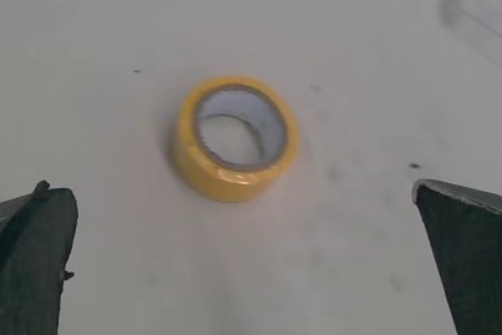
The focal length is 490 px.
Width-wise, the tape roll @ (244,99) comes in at 5 cm.
